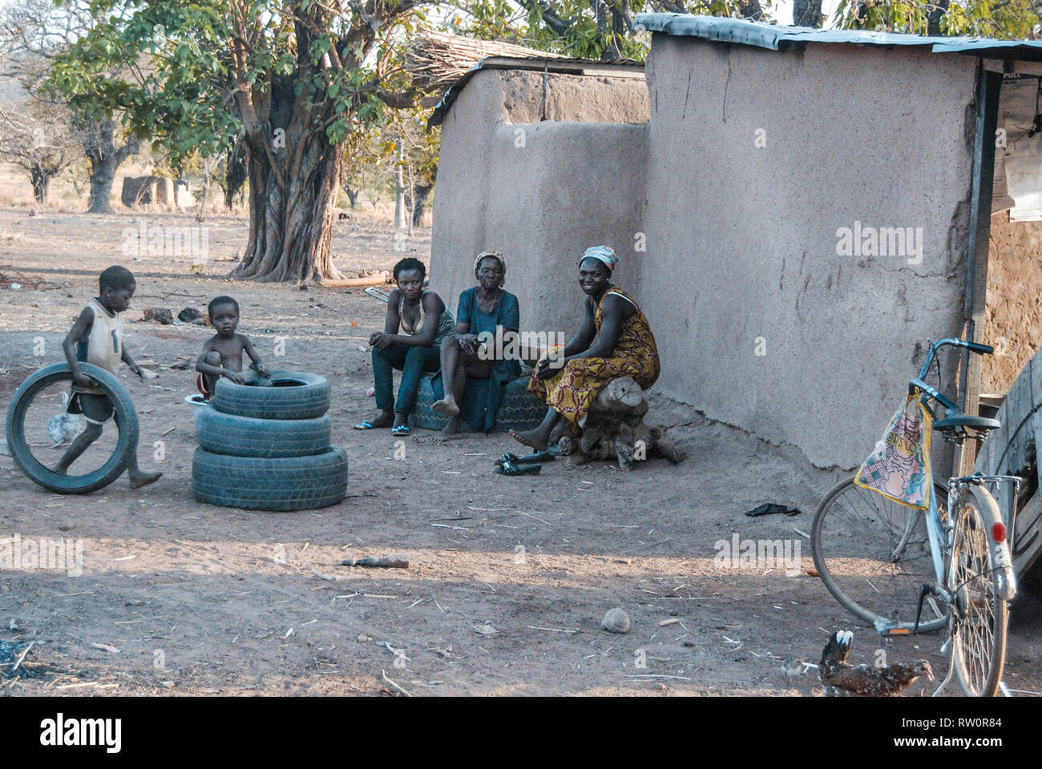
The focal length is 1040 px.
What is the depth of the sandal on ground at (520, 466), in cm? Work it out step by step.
Opposite edges: (495, 463), (539, 472)
Physical span ≈ 30.1 cm
Apparent span = √((539 - 495)² + (472 - 463)²) = 45 px
Depth = focal length × physical span / apparent span = 1040 × 30.1 / 45 = 695.6 cm
